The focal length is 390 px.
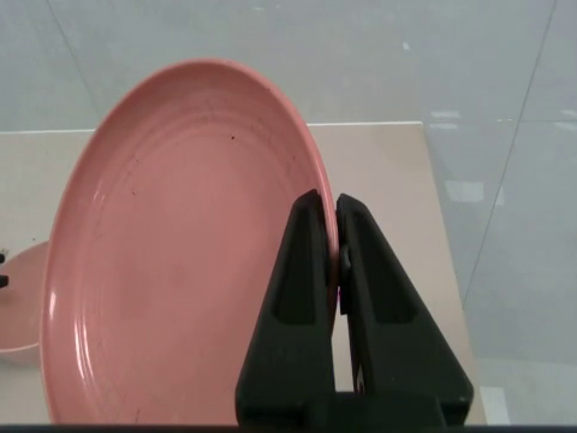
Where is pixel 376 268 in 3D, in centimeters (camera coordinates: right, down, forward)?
(2.0, 1.2, 9.0)

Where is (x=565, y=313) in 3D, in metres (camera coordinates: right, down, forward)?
(0.726, 0.254, 0.995)

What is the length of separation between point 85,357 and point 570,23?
2.350 ft

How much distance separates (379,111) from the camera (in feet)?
2.279

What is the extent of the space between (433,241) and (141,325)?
14.92 inches

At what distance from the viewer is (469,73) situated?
24.60 inches

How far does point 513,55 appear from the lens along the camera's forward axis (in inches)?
23.40

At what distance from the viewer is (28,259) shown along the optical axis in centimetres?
42.8

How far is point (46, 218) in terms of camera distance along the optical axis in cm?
60.3

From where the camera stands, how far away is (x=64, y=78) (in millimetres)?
754

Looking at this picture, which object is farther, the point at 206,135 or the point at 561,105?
the point at 561,105

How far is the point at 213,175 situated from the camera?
0.537 ft

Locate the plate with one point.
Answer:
(174, 241)

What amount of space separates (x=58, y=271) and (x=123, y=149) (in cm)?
6.6

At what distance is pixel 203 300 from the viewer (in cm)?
16.2

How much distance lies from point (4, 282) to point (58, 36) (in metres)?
0.498

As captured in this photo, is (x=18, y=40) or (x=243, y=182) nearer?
(x=243, y=182)

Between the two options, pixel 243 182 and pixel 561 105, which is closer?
pixel 243 182
